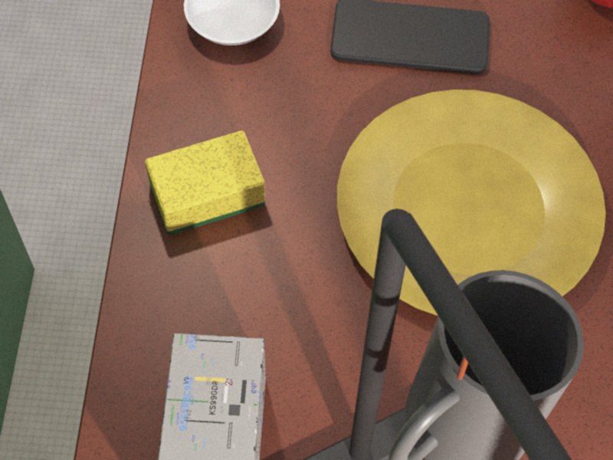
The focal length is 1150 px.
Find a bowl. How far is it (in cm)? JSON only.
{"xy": [231, 19], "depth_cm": 109.1}
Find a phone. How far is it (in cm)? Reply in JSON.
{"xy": [411, 36], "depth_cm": 107.9}
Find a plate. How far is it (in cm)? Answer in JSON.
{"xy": [475, 188], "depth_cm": 100.5}
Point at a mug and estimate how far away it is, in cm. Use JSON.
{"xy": [528, 346], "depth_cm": 65.9}
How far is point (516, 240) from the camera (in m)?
0.981
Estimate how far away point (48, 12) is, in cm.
223.2
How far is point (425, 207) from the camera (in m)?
0.995
